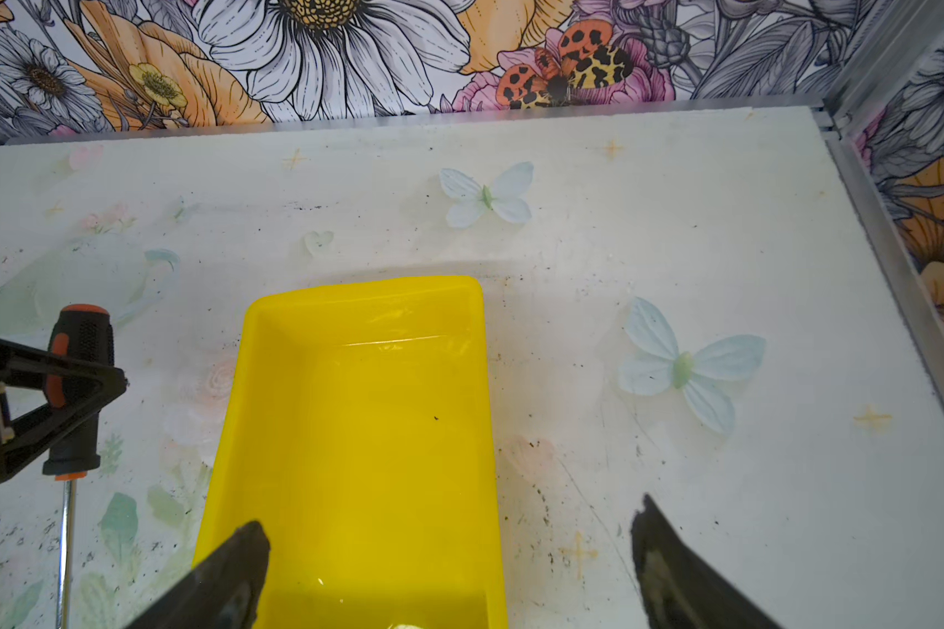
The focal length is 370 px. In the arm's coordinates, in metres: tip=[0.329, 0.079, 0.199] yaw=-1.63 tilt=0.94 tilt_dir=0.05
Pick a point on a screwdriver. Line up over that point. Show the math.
Screwdriver: at (81, 334)
Going straight down, the gripper lands at: (486, 528)
Offset right in the picture ≈ -0.237 m
Offset up in the picture ≈ 0.103 m
Picture right, in the arm's axes = (cos(yaw), sin(yaw)) = (cos(-1.63), sin(-1.63)) = (-0.059, -0.998)
Picture up, in the arm's axes = (-sin(yaw), cos(yaw)) = (0.998, -0.059)
Move = offset right * picture right + offset up * picture up = -0.237 * (-0.059, -0.998) + 0.103 * (0.998, -0.059) = (0.117, 0.230) m
Goal = tip + move = (0.329, 0.079) + (0.117, 0.230) = (0.446, 0.309) m
Distance to move = sqrt(0.117^2 + 0.230^2) = 0.258 m
Lined up before the move (within 0.02 m)? 0.258 >= 0.02, so no
